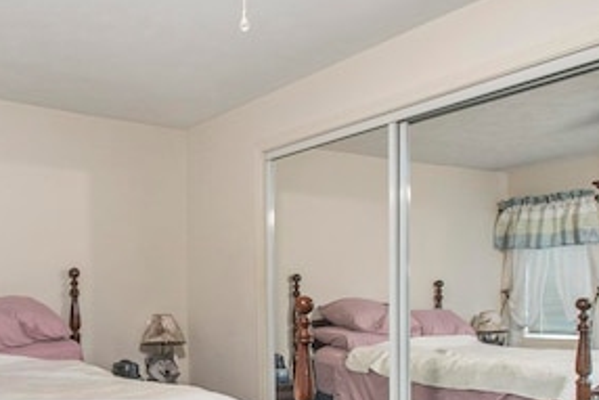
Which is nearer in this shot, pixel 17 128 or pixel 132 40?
pixel 132 40

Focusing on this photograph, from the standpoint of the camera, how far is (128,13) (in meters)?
2.93

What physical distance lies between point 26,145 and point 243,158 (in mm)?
1392

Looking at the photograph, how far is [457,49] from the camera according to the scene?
3.18 metres

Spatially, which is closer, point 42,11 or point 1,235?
point 42,11

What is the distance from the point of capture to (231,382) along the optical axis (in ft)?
13.9

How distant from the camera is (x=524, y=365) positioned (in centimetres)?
296

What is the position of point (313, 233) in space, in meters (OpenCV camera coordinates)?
(0.06, 0.20, 3.88)

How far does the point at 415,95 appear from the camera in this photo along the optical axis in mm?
3308

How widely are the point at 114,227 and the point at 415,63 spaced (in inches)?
86.7

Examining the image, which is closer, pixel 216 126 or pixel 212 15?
pixel 212 15

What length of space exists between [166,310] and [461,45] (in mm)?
2573

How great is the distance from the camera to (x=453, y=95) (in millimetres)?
3204

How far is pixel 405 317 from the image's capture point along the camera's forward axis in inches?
131

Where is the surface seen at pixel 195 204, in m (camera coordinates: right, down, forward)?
(-0.75, 0.03, 4.72)

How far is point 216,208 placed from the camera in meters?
4.52

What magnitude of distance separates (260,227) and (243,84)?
0.84 m

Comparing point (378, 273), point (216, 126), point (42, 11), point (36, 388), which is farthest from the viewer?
point (216, 126)

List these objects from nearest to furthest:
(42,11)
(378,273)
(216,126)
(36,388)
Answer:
(36,388) → (42,11) → (378,273) → (216,126)

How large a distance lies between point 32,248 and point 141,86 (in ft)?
3.97

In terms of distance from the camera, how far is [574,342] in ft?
9.15

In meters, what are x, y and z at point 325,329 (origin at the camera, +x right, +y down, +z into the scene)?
(0.13, 0.71, 3.65)

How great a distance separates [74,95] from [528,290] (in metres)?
2.70
